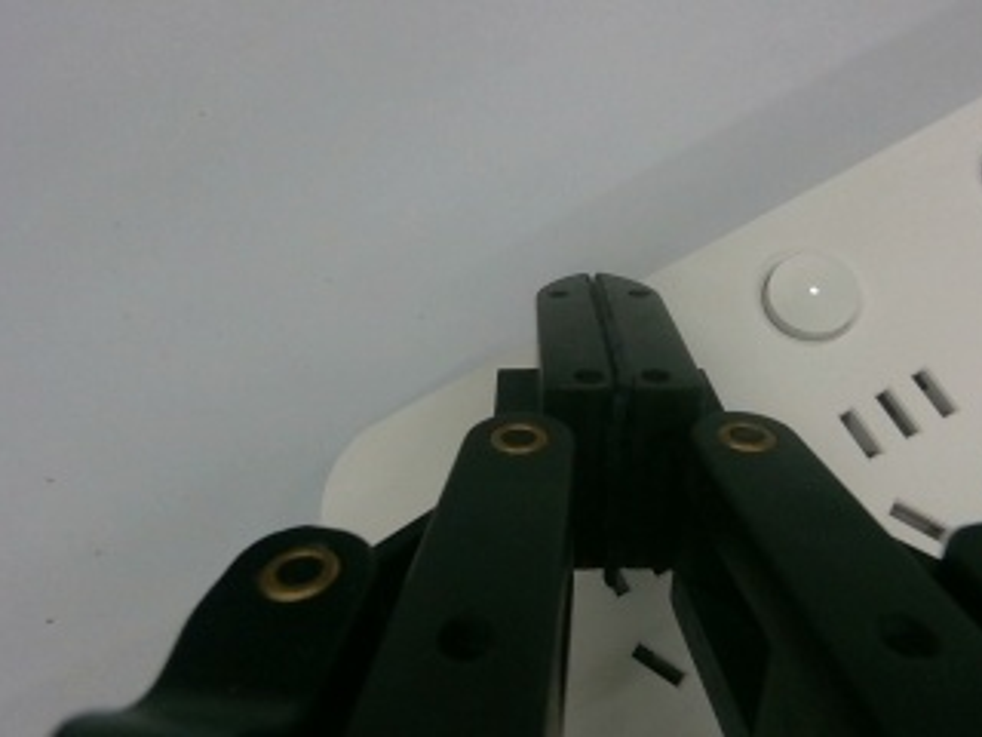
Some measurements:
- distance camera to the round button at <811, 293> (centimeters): 10.7
